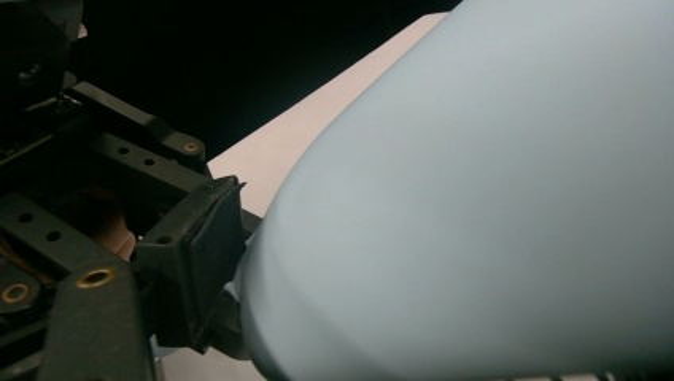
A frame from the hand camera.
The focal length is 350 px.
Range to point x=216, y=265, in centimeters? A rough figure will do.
9 cm
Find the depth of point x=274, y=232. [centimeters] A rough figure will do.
9 cm
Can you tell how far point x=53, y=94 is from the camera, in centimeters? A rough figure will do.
12 cm
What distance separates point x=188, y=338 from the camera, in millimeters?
87 mm
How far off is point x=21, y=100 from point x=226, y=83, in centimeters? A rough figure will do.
100 cm
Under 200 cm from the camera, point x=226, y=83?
yep
